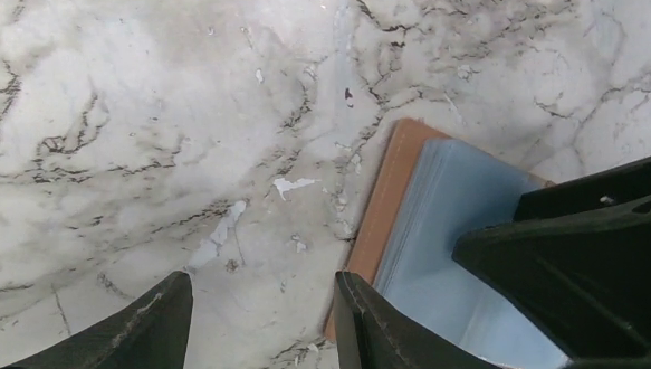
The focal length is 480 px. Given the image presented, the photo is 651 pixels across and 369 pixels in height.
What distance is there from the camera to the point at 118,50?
0.530 ft

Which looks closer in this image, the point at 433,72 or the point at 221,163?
the point at 221,163

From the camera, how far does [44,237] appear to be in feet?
0.52

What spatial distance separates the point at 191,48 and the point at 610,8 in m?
0.22

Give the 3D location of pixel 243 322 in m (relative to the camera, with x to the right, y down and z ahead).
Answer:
(-0.035, 0.058, 0.198)

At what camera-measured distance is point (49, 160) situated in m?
0.16

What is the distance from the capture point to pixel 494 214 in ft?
0.79

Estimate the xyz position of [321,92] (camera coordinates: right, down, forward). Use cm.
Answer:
(-0.2, -3.7, 19.8)

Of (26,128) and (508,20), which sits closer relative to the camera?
(26,128)

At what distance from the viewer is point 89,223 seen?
6.47 inches

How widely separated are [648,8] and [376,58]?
17.4 centimetres

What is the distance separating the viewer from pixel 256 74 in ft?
0.61

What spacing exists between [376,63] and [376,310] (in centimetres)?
12.8

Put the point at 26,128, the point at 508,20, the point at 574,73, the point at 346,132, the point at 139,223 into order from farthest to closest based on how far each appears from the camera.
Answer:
the point at 574,73 > the point at 508,20 > the point at 346,132 > the point at 139,223 > the point at 26,128

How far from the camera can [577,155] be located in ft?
0.90

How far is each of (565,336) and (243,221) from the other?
5.10 inches

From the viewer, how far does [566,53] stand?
25.8cm

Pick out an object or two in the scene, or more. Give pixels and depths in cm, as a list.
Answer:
- card holder (448,228): 23.0 cm
